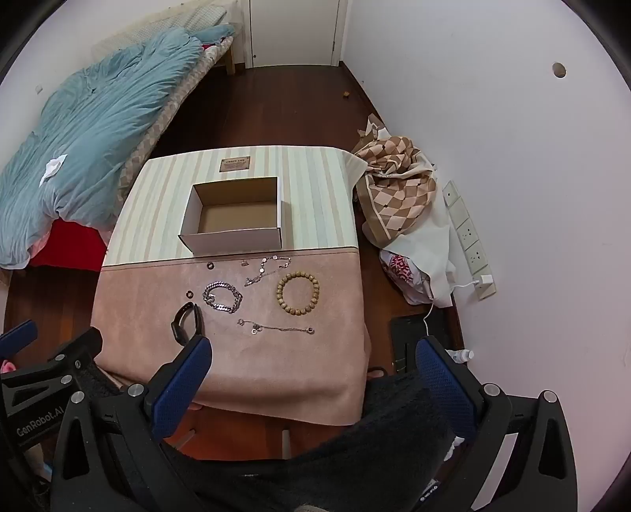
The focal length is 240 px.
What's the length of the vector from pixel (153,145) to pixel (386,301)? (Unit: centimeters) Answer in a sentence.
The 3D distance between pixel (153,145) and pixel (386,301) comes to 104.5 centimeters.
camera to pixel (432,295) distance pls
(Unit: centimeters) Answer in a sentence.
Pixel (432,295) is at a depth of 71.9 centimeters.
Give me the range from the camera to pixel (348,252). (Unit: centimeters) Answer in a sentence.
Seen from the camera, pixel (348,252) lies at a depth of 45.8 centimeters.
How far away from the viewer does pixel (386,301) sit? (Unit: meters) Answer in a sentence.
Looking through the camera, pixel (386,301) is about 0.886 meters away.
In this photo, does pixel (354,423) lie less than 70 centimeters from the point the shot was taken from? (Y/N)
Y.
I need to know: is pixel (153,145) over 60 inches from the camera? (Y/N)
N.
